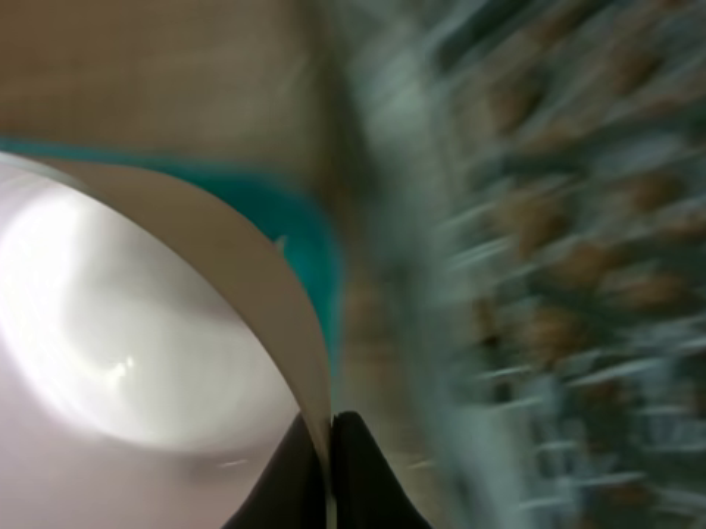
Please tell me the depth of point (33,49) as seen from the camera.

20.2 cm

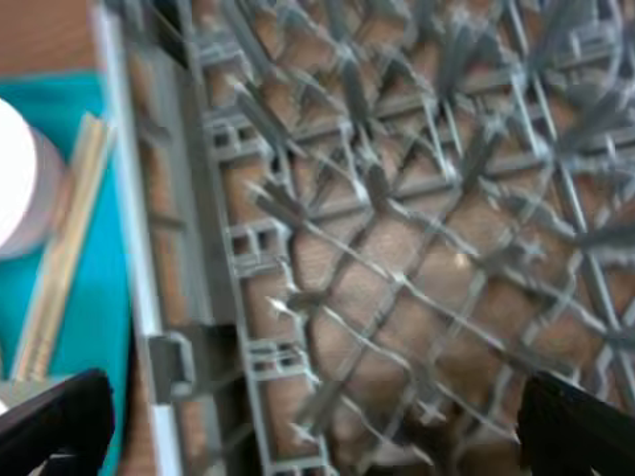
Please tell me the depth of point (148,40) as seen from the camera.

24.0 cm

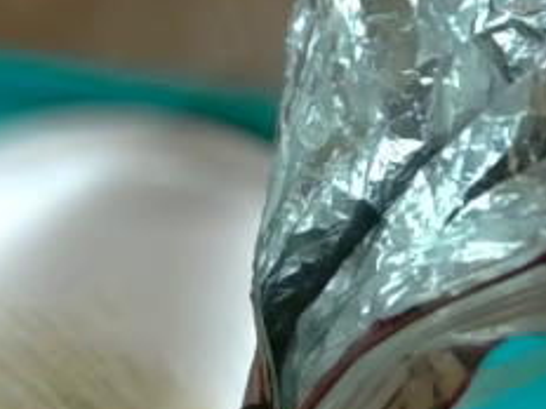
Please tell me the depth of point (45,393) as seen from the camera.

21.9 cm

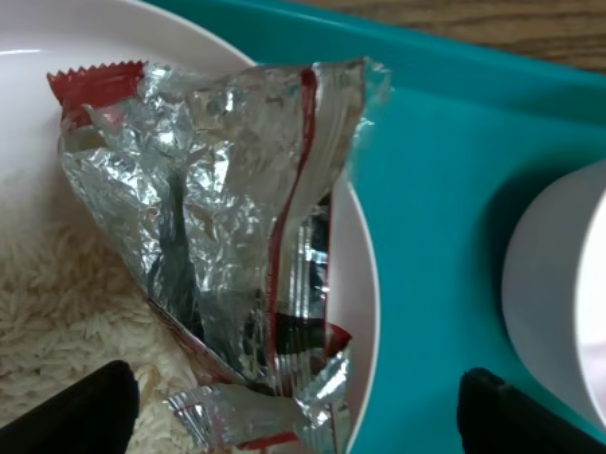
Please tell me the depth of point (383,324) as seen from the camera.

16.6 cm

